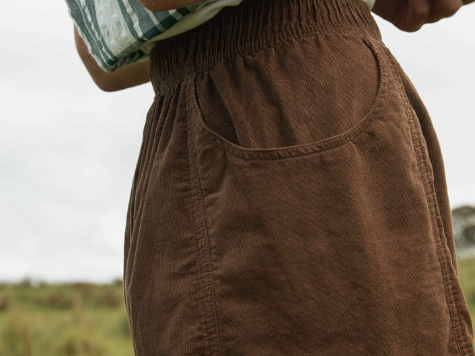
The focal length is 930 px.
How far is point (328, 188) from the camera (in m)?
0.801
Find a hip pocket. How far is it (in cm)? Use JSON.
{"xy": [290, 95], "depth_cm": 82.9}
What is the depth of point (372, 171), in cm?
82.4
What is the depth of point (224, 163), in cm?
82.3
